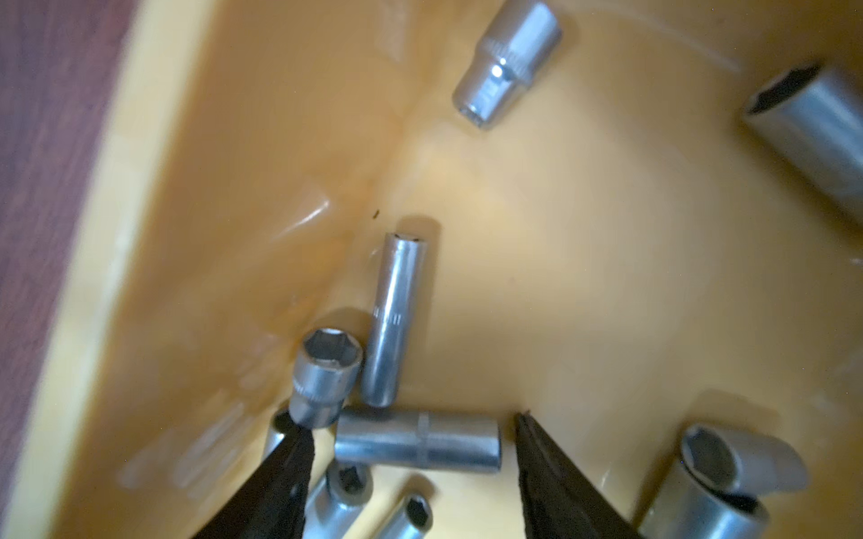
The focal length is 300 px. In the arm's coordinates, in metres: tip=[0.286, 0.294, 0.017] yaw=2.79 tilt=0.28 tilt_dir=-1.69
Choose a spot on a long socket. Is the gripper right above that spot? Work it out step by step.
Long socket: at (417, 440)
Where the gripper would land: (422, 438)
Error right in the picture ≈ -0.001 m
Error up in the picture ≈ 0.004 m
Picture right, in the arm's axes = (cos(yaw), sin(yaw)) = (cos(2.79), sin(2.79)) = (-0.939, 0.344)
Picture up, in the arm's axes = (-sin(yaw), cos(yaw)) = (-0.344, -0.939)
Move = error right × picture right + error up × picture up = -0.001 × (-0.939, 0.344) + 0.004 × (-0.344, -0.939) = (0.000, -0.004) m
Goal = tip + move = (0.286, 0.294) + (0.000, -0.004) = (0.286, 0.290) m
Length of the move = √(0.000² + (-0.004)²) = 0.004 m
Lined up (within 0.02 m)? 0.004 < 0.02, so yes
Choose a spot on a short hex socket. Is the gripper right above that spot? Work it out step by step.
Short hex socket: at (326, 378)
Where the gripper would land: (422, 438)
Error right in the picture ≈ -0.027 m
Error up in the picture ≈ 0.023 m
Picture right, in the arm's axes = (cos(yaw), sin(yaw)) = (cos(2.79), sin(2.79)) = (-0.939, 0.344)
Picture up, in the arm's axes = (-sin(yaw), cos(yaw)) = (-0.344, -0.939)
Move = error right × picture right + error up × picture up = -0.027 × (-0.939, 0.344) + 0.023 × (-0.344, -0.939) = (0.017, -0.031) m
Goal = tip + move = (0.286, 0.294) + (0.017, -0.031) = (0.303, 0.263) m
Length of the move = √(0.017² + (-0.031)²) = 0.035 m
Lined up (within 0.02 m)? 0.035 ≥ 0.02, so no
